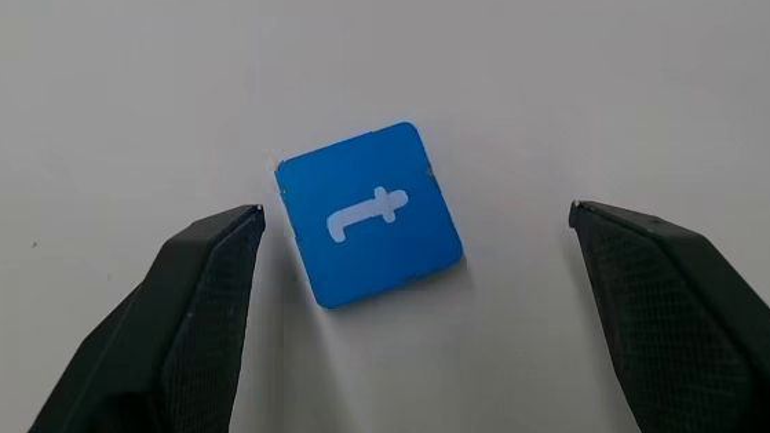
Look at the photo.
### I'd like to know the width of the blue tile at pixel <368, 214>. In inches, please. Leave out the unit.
1.1

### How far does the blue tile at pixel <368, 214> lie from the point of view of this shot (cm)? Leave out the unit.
10.1

